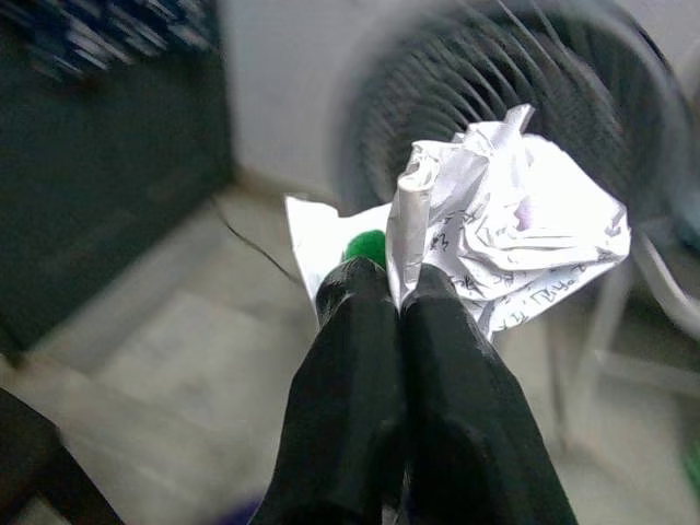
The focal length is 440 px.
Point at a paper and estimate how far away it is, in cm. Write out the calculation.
Pixel: (494, 207)
Edges: (419, 141), (501, 329)
Size in the image = √((501 - 419)² + (329 - 141)²) = 205 px
Real size ≈ 5.0 cm
Depth = focal length × real size / size in the image = 440 × 5.0 / 205 = 10.7 cm
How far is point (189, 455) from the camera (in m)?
0.824
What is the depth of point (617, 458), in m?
0.876
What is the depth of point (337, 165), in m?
0.394
